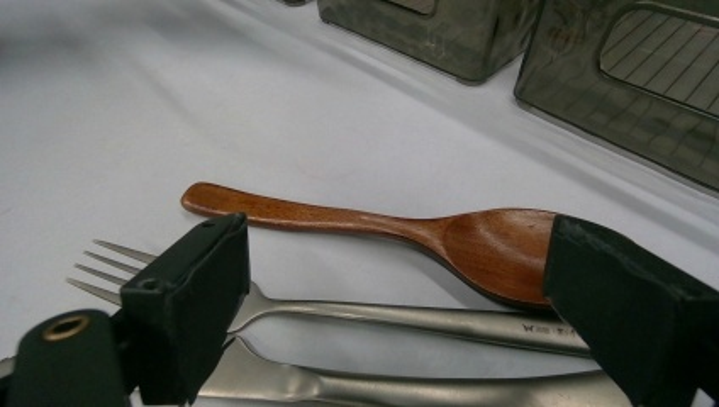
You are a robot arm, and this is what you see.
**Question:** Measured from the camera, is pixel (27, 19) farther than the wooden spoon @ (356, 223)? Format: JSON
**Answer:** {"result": true}

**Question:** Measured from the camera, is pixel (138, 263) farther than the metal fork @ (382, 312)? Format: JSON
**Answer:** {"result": true}

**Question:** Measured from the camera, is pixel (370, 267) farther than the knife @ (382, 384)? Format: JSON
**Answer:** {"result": true}

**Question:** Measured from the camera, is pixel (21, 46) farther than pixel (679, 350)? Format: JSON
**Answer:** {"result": true}

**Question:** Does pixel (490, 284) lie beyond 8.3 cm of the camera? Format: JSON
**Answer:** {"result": true}

